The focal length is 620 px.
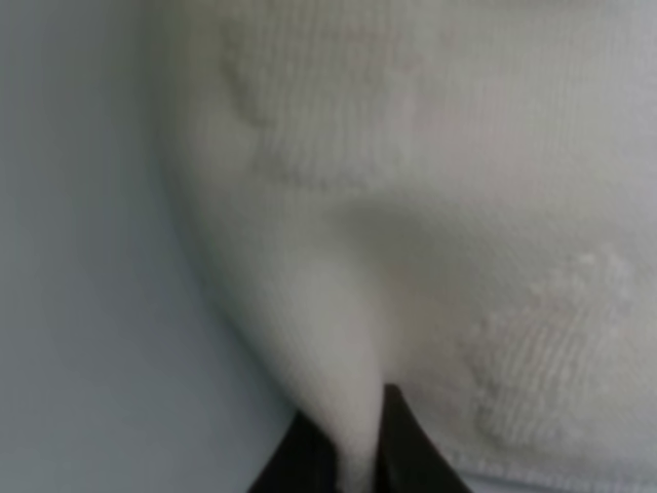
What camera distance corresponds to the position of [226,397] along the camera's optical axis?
0.12 m

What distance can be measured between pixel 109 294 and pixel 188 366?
0.76 inches

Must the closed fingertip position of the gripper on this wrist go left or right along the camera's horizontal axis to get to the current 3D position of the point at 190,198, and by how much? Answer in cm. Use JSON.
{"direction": "left", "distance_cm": 2.7}

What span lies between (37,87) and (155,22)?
0.02 meters

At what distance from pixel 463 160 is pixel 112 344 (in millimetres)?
72

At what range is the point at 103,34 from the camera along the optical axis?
10.2 centimetres

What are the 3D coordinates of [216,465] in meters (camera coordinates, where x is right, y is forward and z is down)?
(-0.018, 0.098, 0.034)

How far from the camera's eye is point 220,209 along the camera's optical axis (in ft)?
0.36

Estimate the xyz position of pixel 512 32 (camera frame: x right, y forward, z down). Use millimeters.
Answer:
(32, 110, -38)

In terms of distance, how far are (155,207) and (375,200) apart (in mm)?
39

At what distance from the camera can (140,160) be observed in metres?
0.11

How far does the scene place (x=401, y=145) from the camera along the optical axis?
0.11 meters

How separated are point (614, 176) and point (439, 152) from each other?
3.2cm

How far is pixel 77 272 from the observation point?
0.11 metres

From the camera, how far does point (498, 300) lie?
0.380 ft

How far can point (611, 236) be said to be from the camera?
114 mm

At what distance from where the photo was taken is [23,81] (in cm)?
10.4

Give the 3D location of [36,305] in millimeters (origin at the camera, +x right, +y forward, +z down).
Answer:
(-53, 115, 10)

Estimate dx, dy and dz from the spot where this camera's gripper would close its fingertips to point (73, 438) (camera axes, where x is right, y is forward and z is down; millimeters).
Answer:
(-52, 1, 6)

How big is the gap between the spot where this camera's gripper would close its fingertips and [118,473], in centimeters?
4.6

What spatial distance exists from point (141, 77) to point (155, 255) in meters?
0.03
